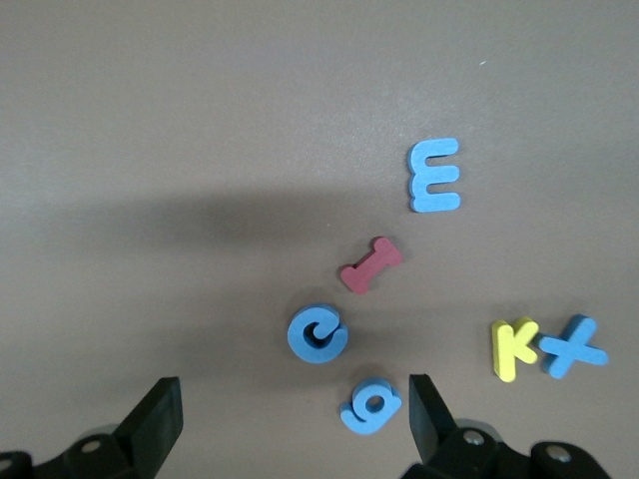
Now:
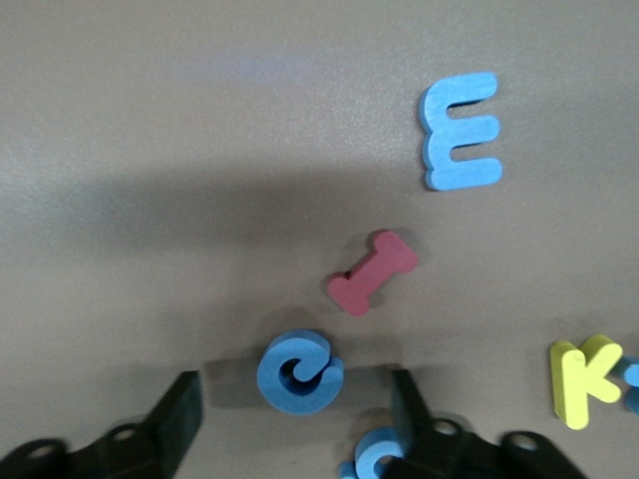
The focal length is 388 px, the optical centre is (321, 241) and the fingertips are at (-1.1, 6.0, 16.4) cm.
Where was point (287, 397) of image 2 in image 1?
[307, 349]
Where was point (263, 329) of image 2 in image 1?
[291, 302]
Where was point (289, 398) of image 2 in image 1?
[309, 350]
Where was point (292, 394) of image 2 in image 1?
[311, 347]
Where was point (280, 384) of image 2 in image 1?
[303, 340]
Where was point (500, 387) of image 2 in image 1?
[457, 351]
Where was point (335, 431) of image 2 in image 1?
[339, 376]
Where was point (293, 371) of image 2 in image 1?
[313, 331]
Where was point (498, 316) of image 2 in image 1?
[457, 301]
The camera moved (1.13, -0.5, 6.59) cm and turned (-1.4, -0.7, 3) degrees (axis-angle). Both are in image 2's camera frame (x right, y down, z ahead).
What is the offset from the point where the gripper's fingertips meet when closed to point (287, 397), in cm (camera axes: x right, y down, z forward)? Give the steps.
Same point in image 1: (307, 349)
Lens distortion: small
With the camera's turn undone = (307, 349) rotated by (1.4, 0.7, -3) degrees = (317, 339)
Parallax in y = 339 − 397 = -58 px
Pixels from centre = 339 − 241 = 98 px
Depth = (focal length × move down − pixels from centre × move ahead) / parallax = (388 × (-0.5) − 98 × 6.59) / (-58) = (-194 − 645.82) / (-58) = -839.82 / (-58) = 14.5 cm
Right of the camera = (x − centre x) × depth / focal length = (287 − 321) × 14.5 / 388 = -1.3 cm
Down from the camera = (y − centre y) × depth / focal length = (397 − 241) × 14.5 / 388 = 5.8 cm
Offset = (right, down, depth) − fingertips = (-1.3, 5.8, 14.5) − (-1.1, 6.0, 16.4) = (-0.2, -0.2, -1.9) cm
Between the fingers? yes
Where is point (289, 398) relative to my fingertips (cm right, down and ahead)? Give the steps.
Same point in image 1: (309, 350)
Lens distortion: small
With the camera's turn undone = (309, 350) rotated by (1.4, 0.7, -3) degrees = (319, 340)
Parallax in y = 340 − 398 = -58 px
Pixels from centre = 340 − 241 = 99 px
Depth = (focal length × move down − pixels from centre × move ahead) / parallax = (388 × (-0.5) − 99 × 6.59) / (-58) = (-194 − 652.41) / (-58) = -846.41 / (-58) = 14.6 cm
Right of the camera = (x − centre x) × depth / focal length = (289 − 321) × 14.6 / 388 = -1.2 cm
Down from the camera = (y − centre y) × depth / focal length = (398 − 241) × 14.6 / 388 = 5.9 cm
Offset = (right, down, depth) − fingertips = (-1.2, 5.9, 14.6) − (-1.1, 6.0, 16.4) = (-0.1, -0.1, -1.8) cm
Between the fingers? yes
